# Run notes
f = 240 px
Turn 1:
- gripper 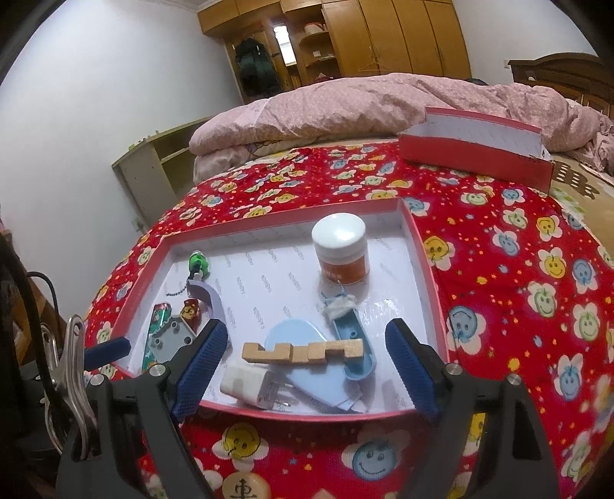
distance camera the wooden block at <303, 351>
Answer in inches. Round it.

5 inches

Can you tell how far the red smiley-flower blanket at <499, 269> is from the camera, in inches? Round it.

6 inches

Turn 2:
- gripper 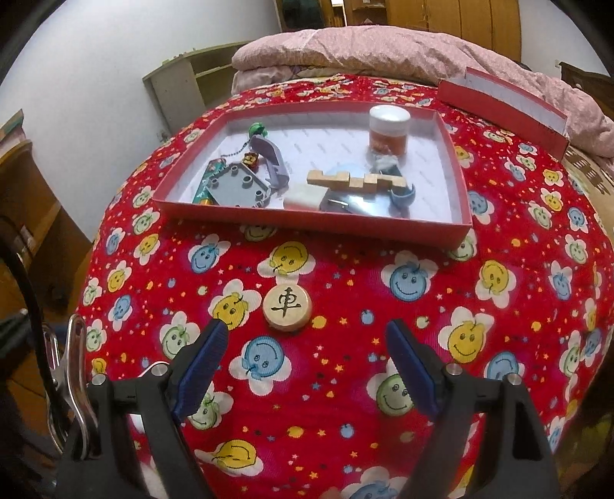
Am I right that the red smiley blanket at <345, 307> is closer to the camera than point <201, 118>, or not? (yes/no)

yes

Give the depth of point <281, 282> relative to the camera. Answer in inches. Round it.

6 inches

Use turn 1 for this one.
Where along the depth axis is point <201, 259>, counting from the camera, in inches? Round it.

9 inches

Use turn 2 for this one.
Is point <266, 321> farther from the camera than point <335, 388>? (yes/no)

yes

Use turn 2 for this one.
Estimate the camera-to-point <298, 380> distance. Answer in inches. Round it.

5 inches

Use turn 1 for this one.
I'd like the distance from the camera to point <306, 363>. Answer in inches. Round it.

5 inches

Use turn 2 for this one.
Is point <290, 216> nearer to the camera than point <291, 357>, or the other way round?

point <291, 357>

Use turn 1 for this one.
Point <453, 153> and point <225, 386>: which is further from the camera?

point <453, 153>

